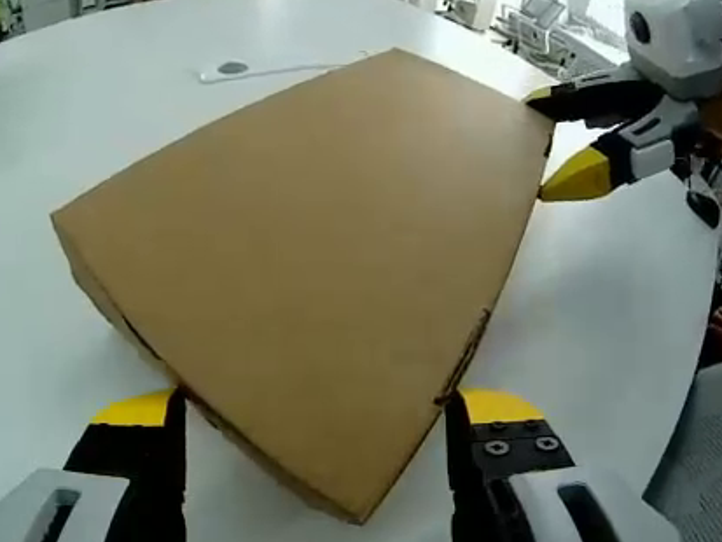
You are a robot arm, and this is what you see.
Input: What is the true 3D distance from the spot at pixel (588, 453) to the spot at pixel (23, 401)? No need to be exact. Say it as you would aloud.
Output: thirty-four centimetres
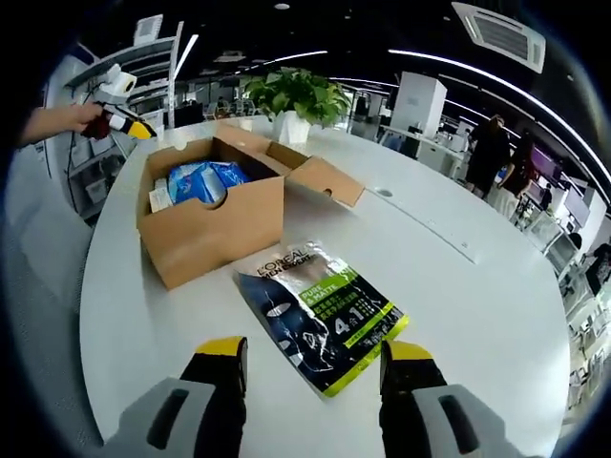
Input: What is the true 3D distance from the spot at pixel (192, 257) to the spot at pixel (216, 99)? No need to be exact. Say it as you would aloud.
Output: six hundred ninety centimetres
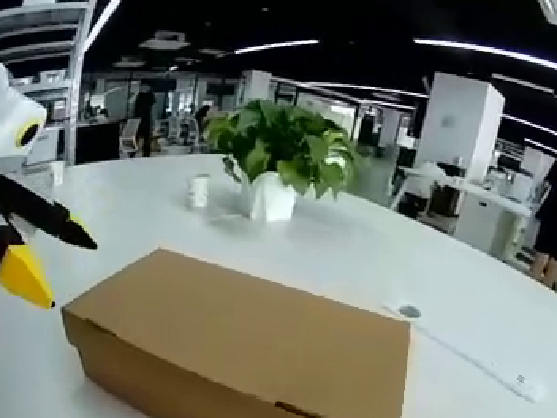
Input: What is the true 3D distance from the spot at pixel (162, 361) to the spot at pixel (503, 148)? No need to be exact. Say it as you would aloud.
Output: seven hundred thirty-five centimetres
